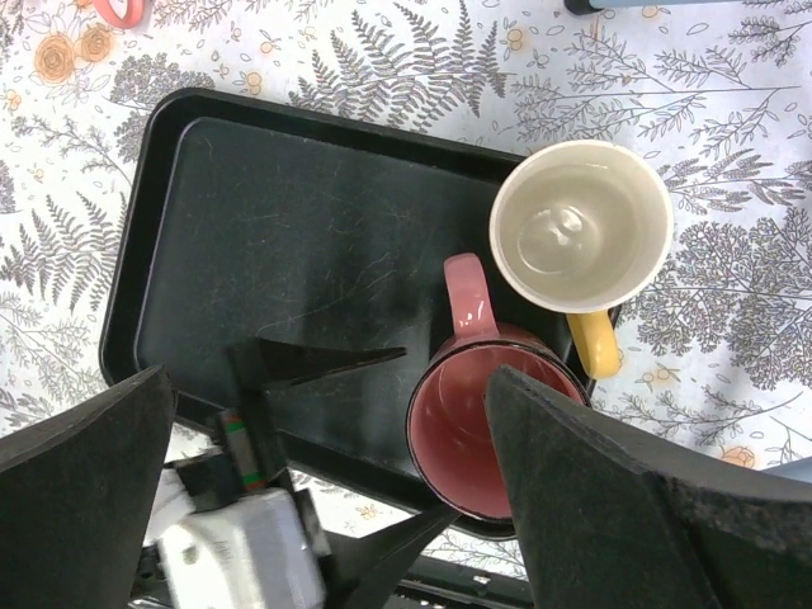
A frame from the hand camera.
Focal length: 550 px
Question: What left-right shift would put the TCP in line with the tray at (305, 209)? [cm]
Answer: Left: 1.8 cm.

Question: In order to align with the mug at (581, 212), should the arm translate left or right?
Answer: Right.

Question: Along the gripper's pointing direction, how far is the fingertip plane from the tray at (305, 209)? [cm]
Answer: Approximately 22.9 cm.

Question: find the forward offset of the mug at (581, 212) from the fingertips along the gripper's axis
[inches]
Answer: Approximately 6.9 in.

